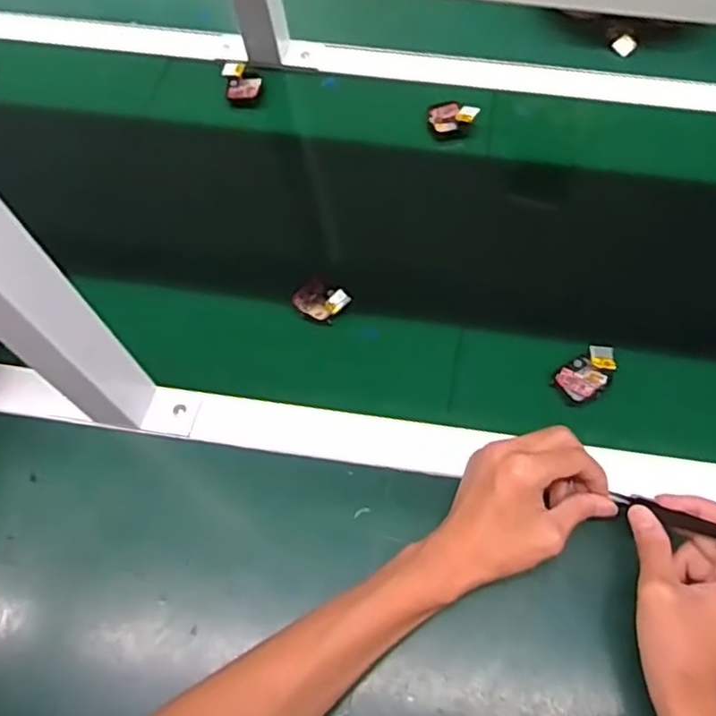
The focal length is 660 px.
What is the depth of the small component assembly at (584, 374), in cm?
55.5
